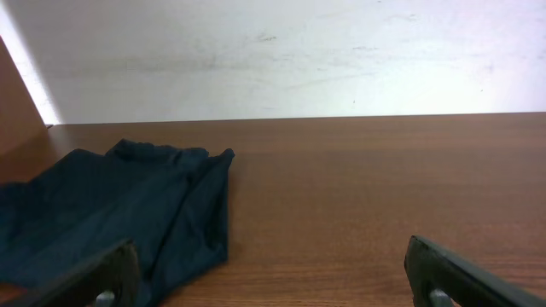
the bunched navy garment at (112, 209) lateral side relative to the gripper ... Left
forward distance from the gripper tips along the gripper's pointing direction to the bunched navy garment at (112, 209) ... 0.170 metres
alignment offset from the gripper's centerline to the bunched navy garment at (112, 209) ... 0.175 metres to the left / 0.113 metres down
